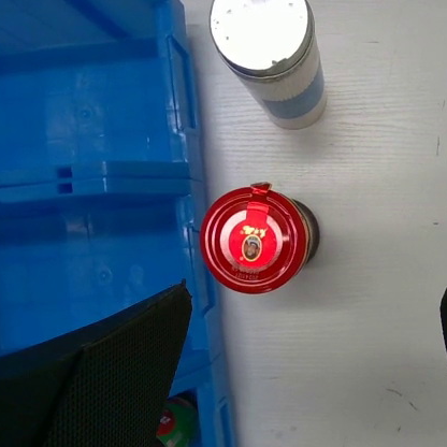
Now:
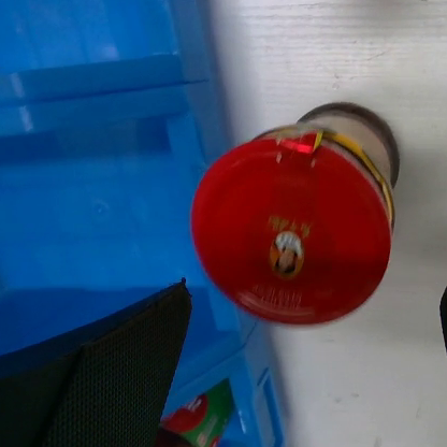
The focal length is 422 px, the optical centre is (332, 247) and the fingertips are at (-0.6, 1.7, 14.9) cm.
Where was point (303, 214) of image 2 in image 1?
[261, 225]
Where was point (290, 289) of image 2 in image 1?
[253, 266]
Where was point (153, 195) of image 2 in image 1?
[148, 263]
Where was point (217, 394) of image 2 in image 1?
[182, 411]
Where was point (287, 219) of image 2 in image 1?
[253, 227]
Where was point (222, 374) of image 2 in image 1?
[194, 381]
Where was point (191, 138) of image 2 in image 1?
[190, 212]
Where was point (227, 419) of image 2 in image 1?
[189, 437]
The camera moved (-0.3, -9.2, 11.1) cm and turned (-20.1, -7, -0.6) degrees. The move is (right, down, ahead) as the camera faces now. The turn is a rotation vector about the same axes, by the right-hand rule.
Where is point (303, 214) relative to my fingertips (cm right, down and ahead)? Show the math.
In image 1: (261, 225)
Lens distortion: small
Corrected for the turn = (261, 225) rotated by (20.1, 7, 0.6) degrees = (311, 68)
Shift in y = 68 − 214 = -146 px
Pixels from centre = 68 − 247 = -179 px
Depth = (focal length × move down − pixels from centre × move ahead) / shift = (422 × (-9.2) − (-179) × 11.1) / (-146) = (-3882.4 − (-1986.9)) / (-146) = -1895.5 / (-146) = 13.0 cm
Right of the camera = (x − centre x) × depth / focal length = (303 − 332) × 13.0 / 422 = -0.9 cm
Down from the camera = (y − centre y) × depth / focal length = (214 − 247) × 13.0 / 422 = -1.0 cm
Offset = (right, down, depth) − fingertips = (-0.9, -1.0, 13.0) − (-0.6, 1.7, 14.9) = (-0.3, -2.7, -1.9) cm
Would the fingertips close on that exact spot? no
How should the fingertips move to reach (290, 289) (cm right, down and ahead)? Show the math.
In image 1: (253, 266)
Lens distortion: small
Corrected for the turn = (253, 266) rotated by (20.1, 7, 0.6) degrees = (304, 114)
Shift in y = 114 − 289 = -175 px
Pixels from centre = 114 − 247 = -133 px
Depth = (focal length × move down − pixels from centre × move ahead) / shift = (422 × (-9.2) − (-133) × 11.1) / (-175) = (-3882.4 − (-1476.3)) / (-175) = -2406.1 / (-175) = 13.7 cm
Right of the camera = (x − centre x) × depth / focal length = (290 − 332) × 13.7 / 422 = -1.4 cm
Down from the camera = (y − centre y) × depth / focal length = (289 − 247) × 13.7 / 422 = 1.4 cm
Offset = (right, down, depth) − fingertips = (-1.4, 1.4, 13.7) − (-0.6, 1.7, 14.9) = (-0.8, -0.3, -1.2) cm
Would the fingertips close on that exact spot? maybe
